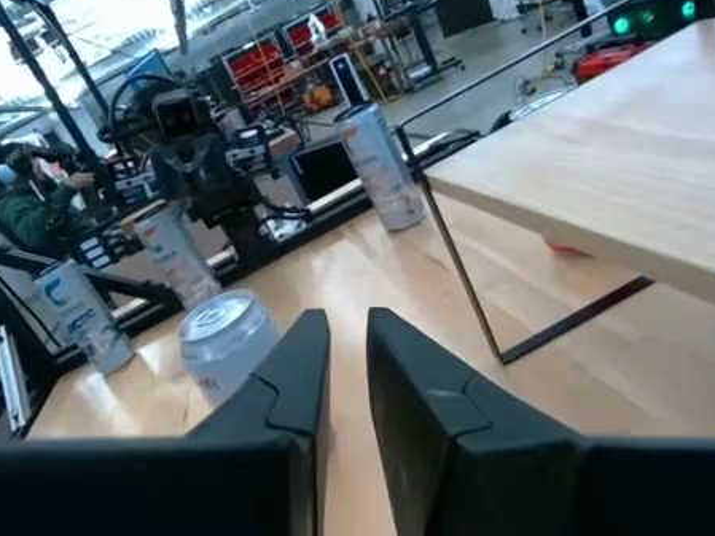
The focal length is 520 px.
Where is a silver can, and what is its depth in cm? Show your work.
Position in the image: (156, 225)
Edge pixels: (158, 267), (193, 240)
Apparent span = √((193 - 158)² + (267 - 240)²) = 44 px
Physical span ≈ 5.6 cm
Distance = focal length · physical span / apparent span = 520 · 5.6 / 44 = 66.2 cm
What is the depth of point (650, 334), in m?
0.309
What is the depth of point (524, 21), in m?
4.529
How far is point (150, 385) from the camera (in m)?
0.585
